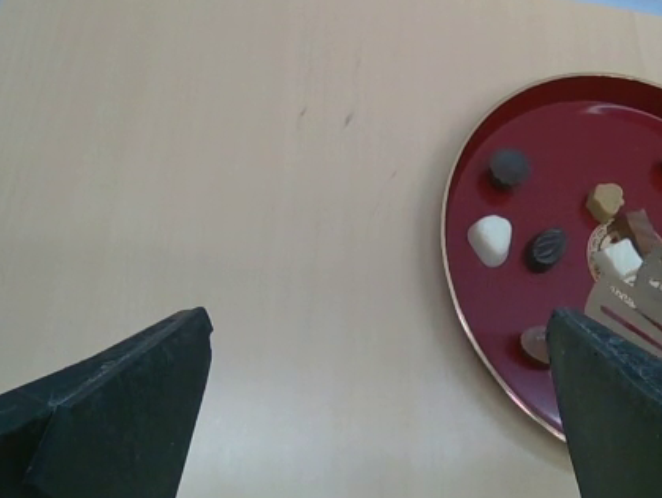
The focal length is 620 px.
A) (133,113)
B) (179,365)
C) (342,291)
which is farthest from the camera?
(133,113)

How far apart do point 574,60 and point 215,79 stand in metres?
0.291

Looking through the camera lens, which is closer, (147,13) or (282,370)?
(282,370)

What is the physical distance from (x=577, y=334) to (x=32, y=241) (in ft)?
1.181

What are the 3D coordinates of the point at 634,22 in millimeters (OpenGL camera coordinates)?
(271, 203, -524)

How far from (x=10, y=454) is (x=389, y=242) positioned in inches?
13.78

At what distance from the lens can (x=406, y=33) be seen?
0.489 m

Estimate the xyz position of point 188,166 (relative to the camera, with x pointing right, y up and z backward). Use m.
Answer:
(-0.094, 0.055, -0.427)

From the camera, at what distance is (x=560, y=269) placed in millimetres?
421

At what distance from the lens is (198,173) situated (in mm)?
425

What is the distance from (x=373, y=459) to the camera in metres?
0.367

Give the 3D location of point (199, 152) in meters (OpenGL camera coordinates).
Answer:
(-0.088, 0.065, -0.432)

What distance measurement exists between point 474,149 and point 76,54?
0.288m

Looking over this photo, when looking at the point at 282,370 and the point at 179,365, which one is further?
the point at 282,370

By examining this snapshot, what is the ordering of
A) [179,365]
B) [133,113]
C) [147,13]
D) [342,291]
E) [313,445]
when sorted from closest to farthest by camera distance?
[179,365] → [313,445] → [342,291] → [133,113] → [147,13]

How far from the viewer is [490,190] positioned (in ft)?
1.435

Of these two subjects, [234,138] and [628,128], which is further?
[628,128]

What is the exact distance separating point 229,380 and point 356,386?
76 mm

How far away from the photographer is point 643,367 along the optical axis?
9.7 centimetres

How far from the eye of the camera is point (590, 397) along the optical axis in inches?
4.52

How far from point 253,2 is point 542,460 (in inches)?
15.39

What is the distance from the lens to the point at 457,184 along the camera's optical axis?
17.06 inches

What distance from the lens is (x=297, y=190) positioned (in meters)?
0.428
